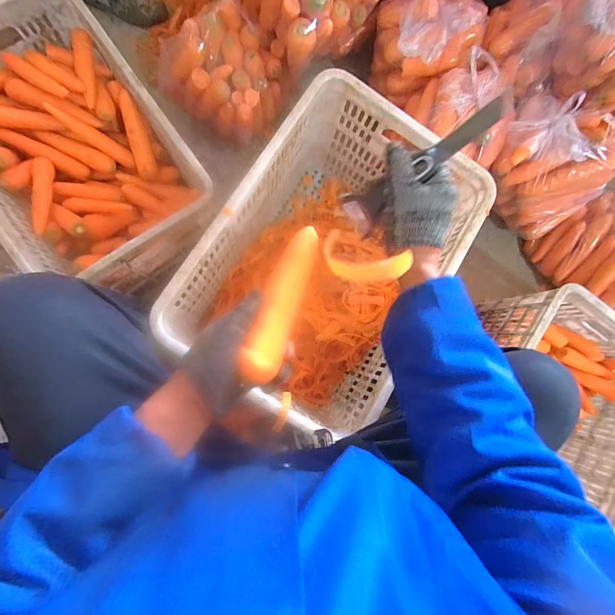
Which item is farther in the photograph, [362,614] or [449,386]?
[449,386]

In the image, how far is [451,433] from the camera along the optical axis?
0.298m

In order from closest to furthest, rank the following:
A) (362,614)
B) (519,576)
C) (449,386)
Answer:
(362,614), (519,576), (449,386)

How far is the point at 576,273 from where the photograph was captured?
0.890 meters

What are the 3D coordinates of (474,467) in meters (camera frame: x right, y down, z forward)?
(0.146, 0.139, 0.276)

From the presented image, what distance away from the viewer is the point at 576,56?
0.658 meters

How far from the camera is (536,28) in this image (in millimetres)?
749

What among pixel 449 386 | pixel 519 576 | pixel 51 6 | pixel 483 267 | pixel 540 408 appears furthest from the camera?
pixel 483 267

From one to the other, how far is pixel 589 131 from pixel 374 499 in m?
0.897

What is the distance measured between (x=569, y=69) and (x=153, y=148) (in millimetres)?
965

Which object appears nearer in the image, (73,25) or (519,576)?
(519,576)

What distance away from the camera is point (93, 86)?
27.37 inches

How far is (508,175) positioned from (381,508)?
0.811 meters

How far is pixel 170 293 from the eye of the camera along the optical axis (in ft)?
1.703

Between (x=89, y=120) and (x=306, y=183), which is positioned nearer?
(x=89, y=120)

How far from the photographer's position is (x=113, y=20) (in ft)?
2.980

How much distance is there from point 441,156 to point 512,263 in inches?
32.99

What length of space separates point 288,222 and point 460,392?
2.280ft

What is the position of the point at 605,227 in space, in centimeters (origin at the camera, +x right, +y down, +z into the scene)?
(79.3, -21.2, 84.2)

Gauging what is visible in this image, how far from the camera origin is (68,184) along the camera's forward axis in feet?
2.284

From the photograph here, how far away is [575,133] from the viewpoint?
67.6cm

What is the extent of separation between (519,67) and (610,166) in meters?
0.314

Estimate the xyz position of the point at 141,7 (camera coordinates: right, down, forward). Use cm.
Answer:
(-46.4, -83.9, 88.5)
